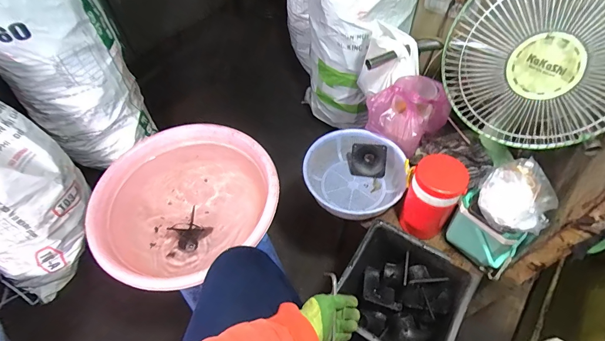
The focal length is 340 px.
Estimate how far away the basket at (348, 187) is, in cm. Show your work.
Edges: (302, 174), (406, 174)
True size ≈ 27.2 cm
Apparent size = 406 − 302 = 104 px
Distance from the camera = focal length × true size ÷ apparent size = 340 × 27.2 ÷ 104 = 88.9 cm
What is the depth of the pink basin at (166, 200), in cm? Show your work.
Edges: (87, 207), (277, 207)
True size ≈ 46.4 cm
Apparent size = 277 − 87 = 190 px
Distance from the camera = focal length × true size ÷ apparent size = 340 × 46.4 ÷ 190 = 83.0 cm
